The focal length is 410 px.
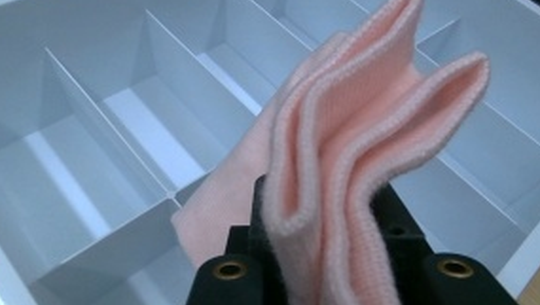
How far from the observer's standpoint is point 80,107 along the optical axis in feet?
0.758

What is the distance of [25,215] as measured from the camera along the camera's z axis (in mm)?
220

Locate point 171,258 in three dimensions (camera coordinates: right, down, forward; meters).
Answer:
(-0.051, 0.055, 0.214)

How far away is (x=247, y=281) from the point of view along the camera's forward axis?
6.6cm

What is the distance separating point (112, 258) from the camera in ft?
0.596

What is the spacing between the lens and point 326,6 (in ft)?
0.968

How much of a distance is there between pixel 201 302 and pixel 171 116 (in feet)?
0.718

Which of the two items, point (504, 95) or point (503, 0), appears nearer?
point (503, 0)

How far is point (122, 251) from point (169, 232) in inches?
0.99

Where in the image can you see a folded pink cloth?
(359, 165)

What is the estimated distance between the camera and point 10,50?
0.206 meters

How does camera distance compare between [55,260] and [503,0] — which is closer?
[55,260]

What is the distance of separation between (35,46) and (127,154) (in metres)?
0.074

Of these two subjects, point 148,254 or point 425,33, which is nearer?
point 148,254

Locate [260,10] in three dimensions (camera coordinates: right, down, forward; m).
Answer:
(-0.006, -0.088, 0.262)

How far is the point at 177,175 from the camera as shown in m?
0.245

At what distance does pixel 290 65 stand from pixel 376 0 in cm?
10.3

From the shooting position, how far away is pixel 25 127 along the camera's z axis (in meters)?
0.243
